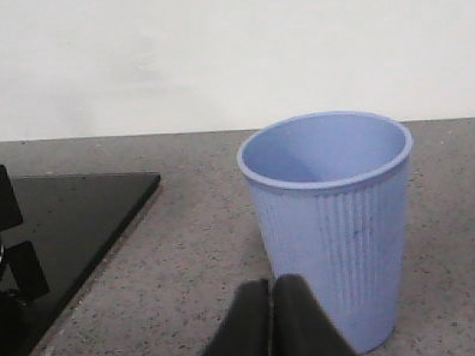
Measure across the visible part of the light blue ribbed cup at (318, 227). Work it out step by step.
Physical size ~ 6.6 cm
Edge pixels: (259, 223), (403, 235)
Apparent size = sqrt((403 - 259)**2 + (235 - 223)**2) = 144 px
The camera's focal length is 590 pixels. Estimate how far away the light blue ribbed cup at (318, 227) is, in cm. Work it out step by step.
Distance = focal length * physical size / apparent size = 590 * 6.6 / 144 = 27.0 cm
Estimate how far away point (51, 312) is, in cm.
35.4
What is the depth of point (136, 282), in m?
0.382
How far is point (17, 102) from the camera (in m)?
0.624
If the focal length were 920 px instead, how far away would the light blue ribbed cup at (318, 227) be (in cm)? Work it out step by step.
Distance = focal length * physical size / apparent size = 920 * 6.6 / 144 = 42.2 cm
